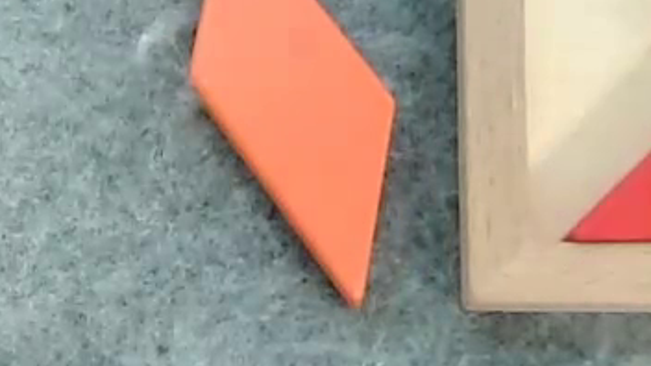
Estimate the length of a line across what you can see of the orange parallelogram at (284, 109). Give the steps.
Real size ~ 2.5 cm
Edges: (234, 146), (359, 54)
Size in the image = sqrt((359 - 234)**2 + (146 - 54)**2) = 155 px
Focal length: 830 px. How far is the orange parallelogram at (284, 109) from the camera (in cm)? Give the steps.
Depth = focal length * real size / size in the image = 830 * 2.5 / 155 = 13.4 cm
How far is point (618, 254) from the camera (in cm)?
12.5
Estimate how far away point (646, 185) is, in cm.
12.5
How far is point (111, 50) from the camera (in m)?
0.153
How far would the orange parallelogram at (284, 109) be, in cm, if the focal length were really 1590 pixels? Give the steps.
Depth = focal length * real size / size in the image = 1590 * 2.5 / 155 = 25.6 cm
